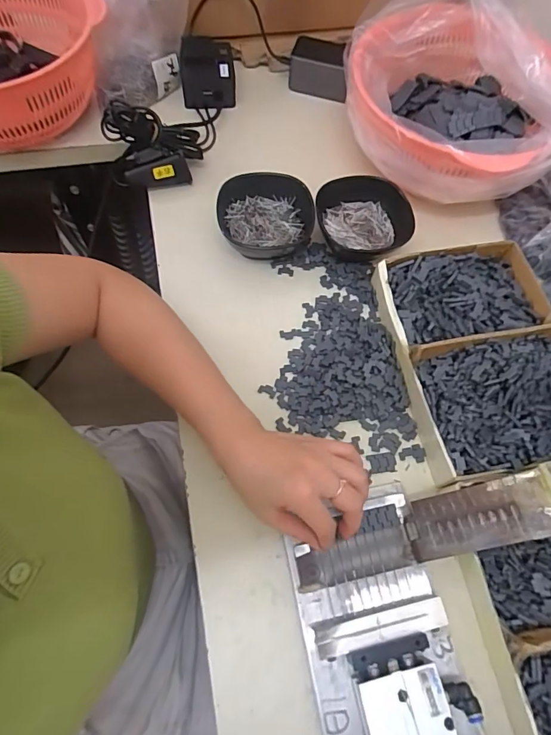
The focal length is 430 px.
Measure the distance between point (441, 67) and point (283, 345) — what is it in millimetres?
431

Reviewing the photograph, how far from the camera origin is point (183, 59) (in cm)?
56.8

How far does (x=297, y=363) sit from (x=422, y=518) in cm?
18.9

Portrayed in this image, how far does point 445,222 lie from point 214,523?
1.484 ft

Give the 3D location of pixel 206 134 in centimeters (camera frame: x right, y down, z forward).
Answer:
(-9.2, -31.1, 58.0)

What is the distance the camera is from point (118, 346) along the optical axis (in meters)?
0.381

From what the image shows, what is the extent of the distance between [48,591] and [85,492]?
0.217 ft

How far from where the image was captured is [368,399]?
1.447 feet

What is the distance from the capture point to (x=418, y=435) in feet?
1.432

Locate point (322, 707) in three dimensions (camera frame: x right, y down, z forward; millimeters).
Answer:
(36, 259, 331)

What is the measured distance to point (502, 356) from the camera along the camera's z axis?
418mm

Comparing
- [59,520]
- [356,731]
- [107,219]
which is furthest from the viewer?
[107,219]

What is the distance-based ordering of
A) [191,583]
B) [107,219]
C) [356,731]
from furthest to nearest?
[107,219], [191,583], [356,731]

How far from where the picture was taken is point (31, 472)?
28.2cm

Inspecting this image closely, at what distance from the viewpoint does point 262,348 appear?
0.466 meters

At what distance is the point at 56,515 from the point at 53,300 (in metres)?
0.173

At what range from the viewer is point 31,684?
0.250 metres

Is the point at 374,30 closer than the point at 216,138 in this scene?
Yes

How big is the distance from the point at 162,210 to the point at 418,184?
31.0 cm

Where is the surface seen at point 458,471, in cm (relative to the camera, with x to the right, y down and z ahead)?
(16.3, 9.2, 38.7)

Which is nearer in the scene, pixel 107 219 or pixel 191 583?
pixel 191 583

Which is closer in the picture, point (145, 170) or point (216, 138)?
point (145, 170)

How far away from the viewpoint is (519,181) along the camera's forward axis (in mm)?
470
